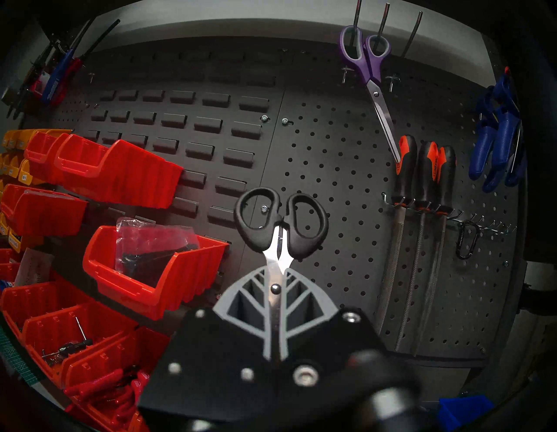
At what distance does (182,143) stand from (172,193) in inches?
3.84

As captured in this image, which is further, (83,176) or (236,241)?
(236,241)

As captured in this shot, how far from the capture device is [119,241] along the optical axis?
0.708ft

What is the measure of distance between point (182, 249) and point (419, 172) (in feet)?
1.16

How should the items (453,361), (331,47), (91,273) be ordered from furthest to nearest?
(331,47), (453,361), (91,273)

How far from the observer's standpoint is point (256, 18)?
0.51 meters

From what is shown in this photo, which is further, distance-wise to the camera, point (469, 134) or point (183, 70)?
point (183, 70)

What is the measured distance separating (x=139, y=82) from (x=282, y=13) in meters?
0.43

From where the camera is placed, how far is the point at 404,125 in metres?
0.32

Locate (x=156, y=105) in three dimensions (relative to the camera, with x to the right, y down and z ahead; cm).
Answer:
(-23.5, -21.6, 38.6)

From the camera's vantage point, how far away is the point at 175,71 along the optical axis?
1.275 feet

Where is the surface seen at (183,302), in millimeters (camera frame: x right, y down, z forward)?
(-156, 149, 343)

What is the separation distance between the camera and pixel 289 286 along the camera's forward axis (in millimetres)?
105

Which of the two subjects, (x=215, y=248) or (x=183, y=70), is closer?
(x=215, y=248)

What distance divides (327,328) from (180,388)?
49mm

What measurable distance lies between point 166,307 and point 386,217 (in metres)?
0.31

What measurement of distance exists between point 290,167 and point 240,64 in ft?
0.74

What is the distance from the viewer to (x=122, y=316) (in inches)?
12.29

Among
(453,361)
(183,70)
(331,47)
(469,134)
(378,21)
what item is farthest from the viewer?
(378,21)

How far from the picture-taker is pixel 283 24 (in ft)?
1.62

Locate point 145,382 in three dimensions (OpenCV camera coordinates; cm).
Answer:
(-14.5, 18.8, 19.5)

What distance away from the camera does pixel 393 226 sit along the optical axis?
30.4cm

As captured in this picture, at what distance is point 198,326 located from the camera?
2.79 inches
